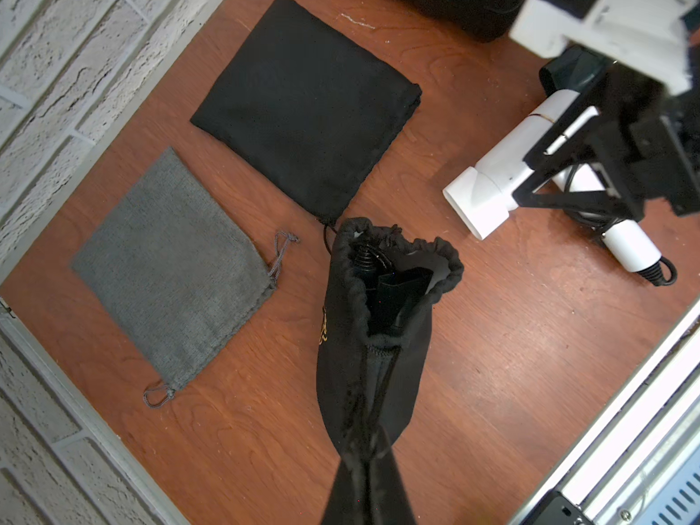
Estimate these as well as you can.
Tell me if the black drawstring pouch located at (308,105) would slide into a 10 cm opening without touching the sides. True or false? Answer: False.
